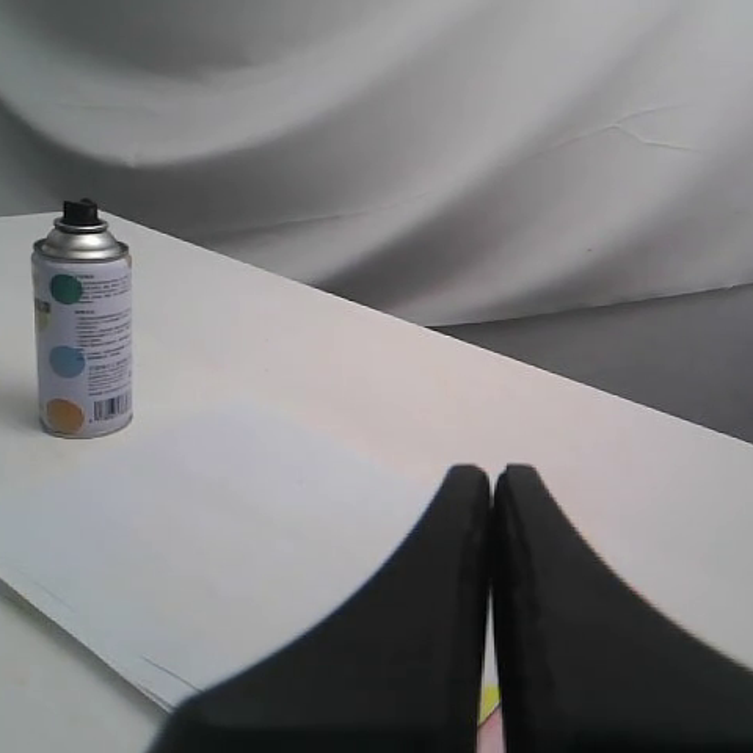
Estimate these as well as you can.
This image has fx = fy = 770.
**Would a small pan to the right move the spray can at pixel (82, 267) closer to the edge of the picture?**
yes

**If you stood opposite the camera facing the lens, which side is the black nozzle at pixel (79, 212) on, right or left?**
right

